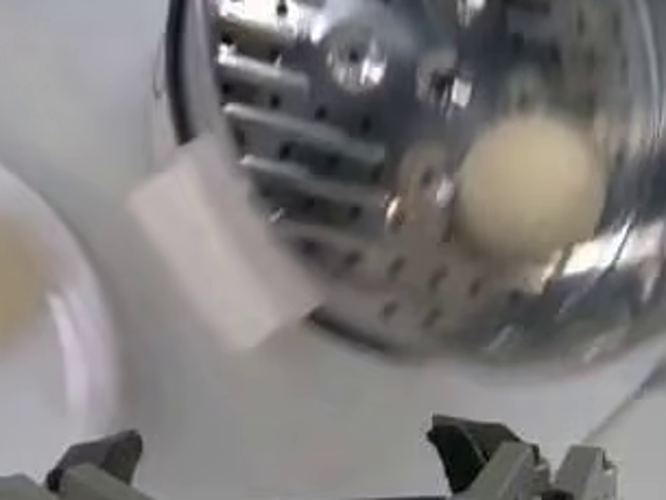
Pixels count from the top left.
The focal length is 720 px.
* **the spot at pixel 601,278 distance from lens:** 41 cm
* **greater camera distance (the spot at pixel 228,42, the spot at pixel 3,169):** the spot at pixel 3,169
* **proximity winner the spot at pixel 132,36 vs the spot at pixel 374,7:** the spot at pixel 374,7
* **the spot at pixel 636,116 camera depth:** 44 cm
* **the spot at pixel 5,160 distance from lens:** 44 cm
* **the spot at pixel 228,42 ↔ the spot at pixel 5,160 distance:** 19 cm
